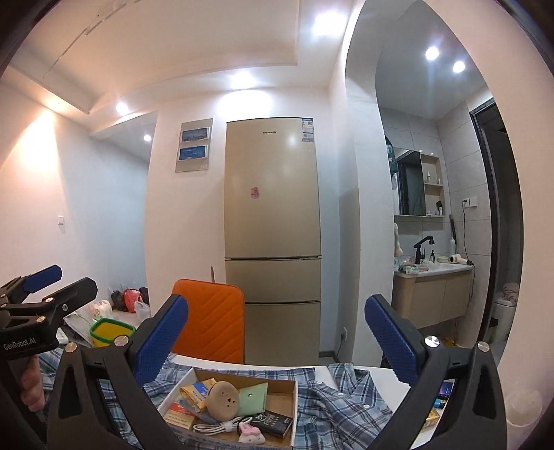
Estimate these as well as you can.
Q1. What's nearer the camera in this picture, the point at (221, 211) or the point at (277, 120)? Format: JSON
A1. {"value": "point at (277, 120)"}

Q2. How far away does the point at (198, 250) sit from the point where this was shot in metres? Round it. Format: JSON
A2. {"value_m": 1.6}

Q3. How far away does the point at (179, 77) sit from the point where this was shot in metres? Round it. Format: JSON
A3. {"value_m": 1.4}

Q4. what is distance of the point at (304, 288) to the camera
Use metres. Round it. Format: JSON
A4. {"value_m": 1.1}

